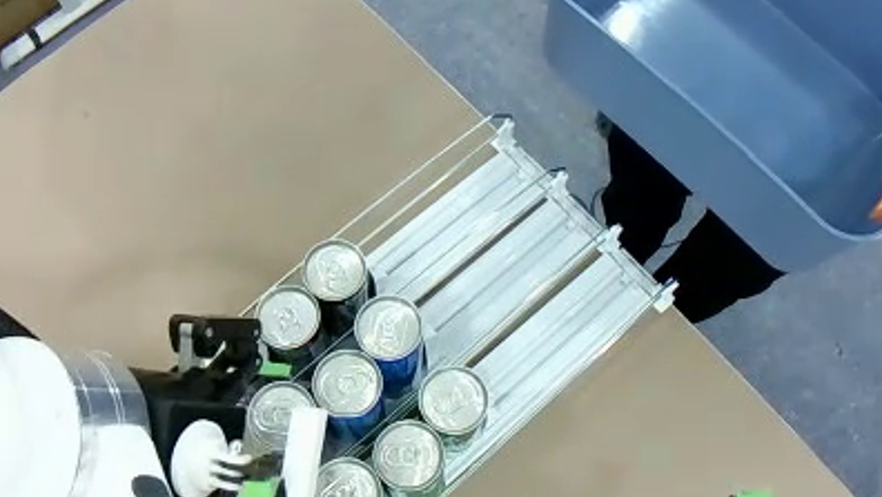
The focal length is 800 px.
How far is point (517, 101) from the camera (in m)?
1.884
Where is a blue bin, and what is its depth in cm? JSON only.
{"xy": [745, 52], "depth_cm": 59.8}
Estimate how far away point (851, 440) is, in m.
1.686
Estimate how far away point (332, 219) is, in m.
0.775
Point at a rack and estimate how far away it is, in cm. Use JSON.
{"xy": [522, 286], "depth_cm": 75.9}
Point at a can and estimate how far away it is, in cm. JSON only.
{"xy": [408, 453], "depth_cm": 56.4}
